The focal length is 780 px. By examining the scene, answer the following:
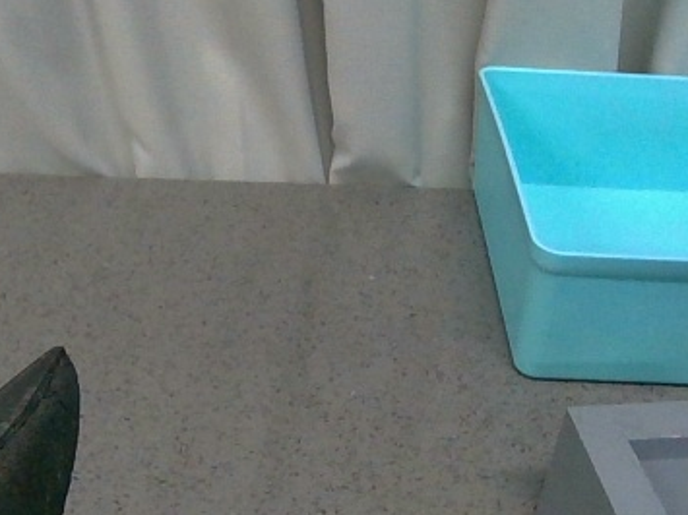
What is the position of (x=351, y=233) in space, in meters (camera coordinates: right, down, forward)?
(0.006, -0.019, 0.594)

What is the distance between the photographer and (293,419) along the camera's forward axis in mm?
442

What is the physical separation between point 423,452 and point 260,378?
0.348ft

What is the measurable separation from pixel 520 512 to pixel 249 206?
12.71 inches

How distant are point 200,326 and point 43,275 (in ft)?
0.416

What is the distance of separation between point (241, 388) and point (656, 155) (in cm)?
40.0

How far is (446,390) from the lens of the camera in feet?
1.530

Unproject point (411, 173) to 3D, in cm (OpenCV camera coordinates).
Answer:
(5.6, -7.0, 64.4)

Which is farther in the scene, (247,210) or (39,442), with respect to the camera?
(247,210)

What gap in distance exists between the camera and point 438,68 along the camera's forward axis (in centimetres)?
60.4

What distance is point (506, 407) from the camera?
0.458m

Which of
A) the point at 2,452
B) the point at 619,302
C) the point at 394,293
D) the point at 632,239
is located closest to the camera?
the point at 2,452

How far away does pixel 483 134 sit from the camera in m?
0.579

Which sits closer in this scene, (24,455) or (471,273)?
(24,455)

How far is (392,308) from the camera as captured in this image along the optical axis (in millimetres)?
524

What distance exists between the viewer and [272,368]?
47.3cm

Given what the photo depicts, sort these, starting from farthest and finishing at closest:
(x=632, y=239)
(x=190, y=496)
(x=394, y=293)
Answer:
(x=632, y=239) > (x=394, y=293) > (x=190, y=496)

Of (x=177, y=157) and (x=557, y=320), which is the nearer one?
(x=557, y=320)

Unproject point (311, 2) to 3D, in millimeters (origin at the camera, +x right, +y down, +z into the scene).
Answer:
(-25, -190, 567)

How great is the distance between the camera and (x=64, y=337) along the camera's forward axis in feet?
1.594

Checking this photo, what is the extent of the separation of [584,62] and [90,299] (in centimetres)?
40.7

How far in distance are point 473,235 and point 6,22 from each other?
387 mm

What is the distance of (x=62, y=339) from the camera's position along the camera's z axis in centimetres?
48.4
